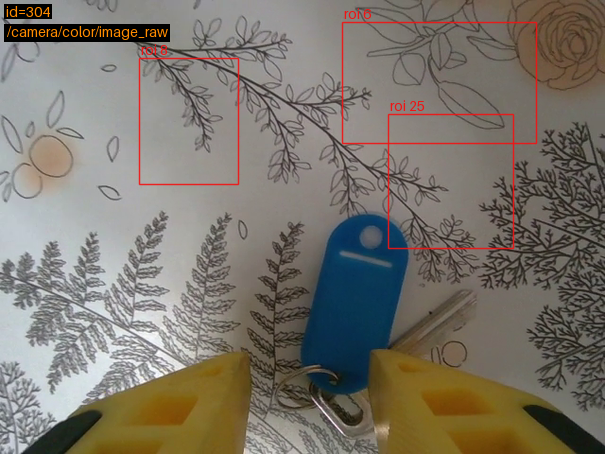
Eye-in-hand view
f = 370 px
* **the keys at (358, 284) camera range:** 4 in
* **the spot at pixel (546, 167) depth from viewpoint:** 4 in
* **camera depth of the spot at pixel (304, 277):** 4 in
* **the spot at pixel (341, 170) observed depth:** 4 in
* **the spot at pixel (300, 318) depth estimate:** 4 in
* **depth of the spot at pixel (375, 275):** 4 in
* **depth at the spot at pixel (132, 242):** 4 in
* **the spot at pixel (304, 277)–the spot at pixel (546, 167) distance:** 3 in
